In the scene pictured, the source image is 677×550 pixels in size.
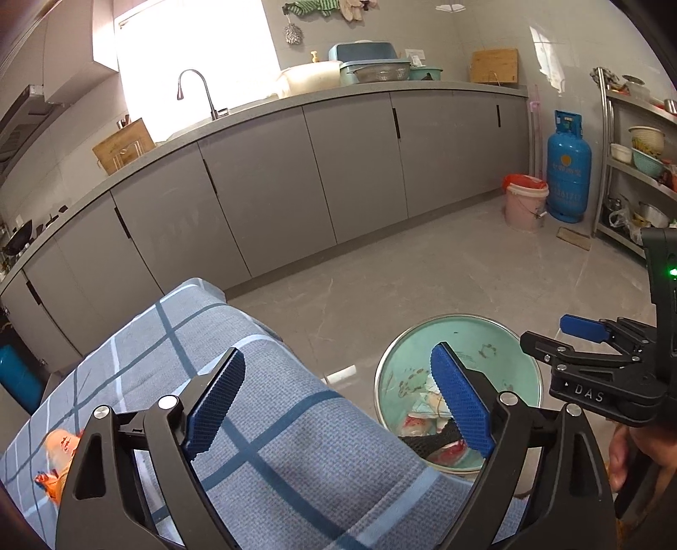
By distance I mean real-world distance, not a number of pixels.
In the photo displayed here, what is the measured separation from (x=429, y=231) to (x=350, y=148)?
0.60 meters

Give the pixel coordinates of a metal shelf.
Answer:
[634,171]

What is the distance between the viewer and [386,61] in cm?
92.9

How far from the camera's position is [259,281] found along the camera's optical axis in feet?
3.92

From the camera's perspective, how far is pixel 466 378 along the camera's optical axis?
8.2 centimetres

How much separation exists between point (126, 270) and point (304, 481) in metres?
1.20

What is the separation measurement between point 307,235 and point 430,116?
84.8cm

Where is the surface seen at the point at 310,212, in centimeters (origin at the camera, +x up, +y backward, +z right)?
(28.1, -110.4, -10.6)

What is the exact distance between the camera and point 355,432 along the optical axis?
0.16 m

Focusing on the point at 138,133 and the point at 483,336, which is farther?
the point at 138,133

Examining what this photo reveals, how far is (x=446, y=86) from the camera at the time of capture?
3.151ft

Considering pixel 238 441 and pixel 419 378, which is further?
pixel 419 378

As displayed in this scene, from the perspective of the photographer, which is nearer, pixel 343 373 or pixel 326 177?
pixel 343 373

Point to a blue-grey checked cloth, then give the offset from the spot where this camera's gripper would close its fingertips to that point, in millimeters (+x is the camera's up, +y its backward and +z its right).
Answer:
(253,423), offset (-80, -46, -64)

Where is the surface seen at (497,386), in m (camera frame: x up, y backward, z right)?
(-0.170, -0.323, 0.253)

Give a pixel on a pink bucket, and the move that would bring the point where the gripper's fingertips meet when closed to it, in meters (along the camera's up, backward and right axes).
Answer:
(525, 203), offset (0.406, -0.883, 0.948)

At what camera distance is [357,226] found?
122.1 cm

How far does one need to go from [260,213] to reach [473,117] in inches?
49.37

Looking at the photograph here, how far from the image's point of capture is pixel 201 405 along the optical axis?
0.07m

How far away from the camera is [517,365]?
11.09 inches
